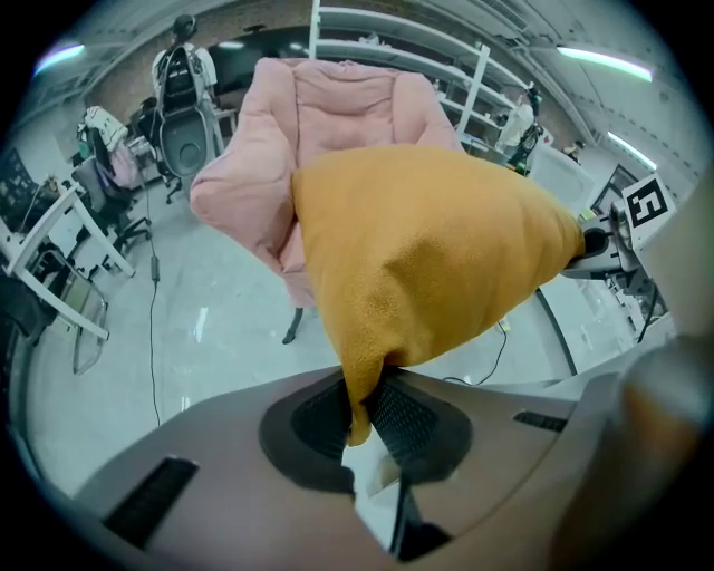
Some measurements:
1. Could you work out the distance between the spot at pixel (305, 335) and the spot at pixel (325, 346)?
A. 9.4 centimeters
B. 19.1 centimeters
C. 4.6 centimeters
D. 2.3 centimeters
A.
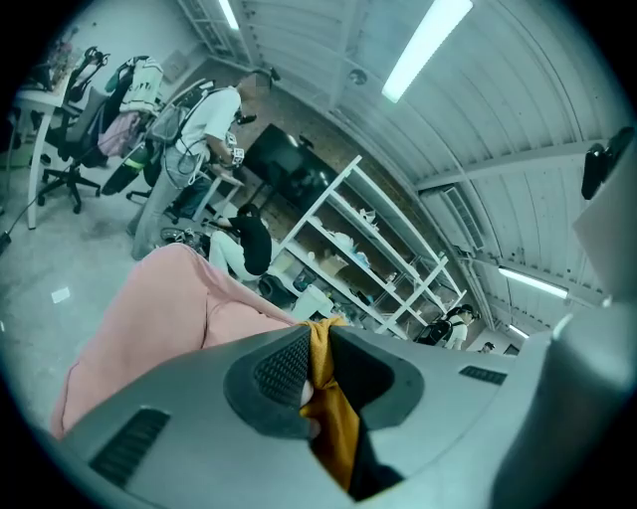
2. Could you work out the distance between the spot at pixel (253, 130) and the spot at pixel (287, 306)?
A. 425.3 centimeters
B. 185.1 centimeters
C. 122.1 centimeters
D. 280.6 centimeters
D.
